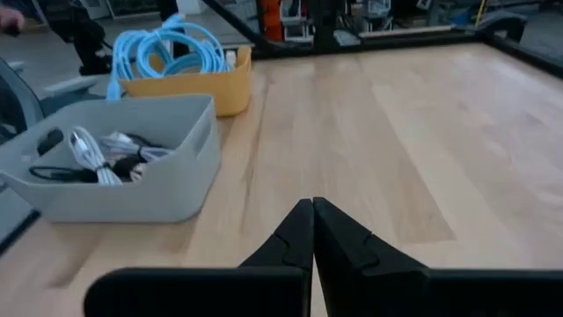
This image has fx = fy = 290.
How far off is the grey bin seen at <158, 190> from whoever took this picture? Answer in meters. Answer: 0.258 m.
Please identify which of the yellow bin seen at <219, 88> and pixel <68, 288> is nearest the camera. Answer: Pixel <68, 288> is in front.
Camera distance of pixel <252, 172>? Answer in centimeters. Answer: 34.0 cm from the camera.
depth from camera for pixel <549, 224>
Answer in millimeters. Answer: Estimated at 239 mm.
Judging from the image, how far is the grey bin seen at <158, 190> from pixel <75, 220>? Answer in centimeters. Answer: It comes to 11.4 cm.
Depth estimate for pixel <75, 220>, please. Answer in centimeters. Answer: Approximately 29.2 cm.
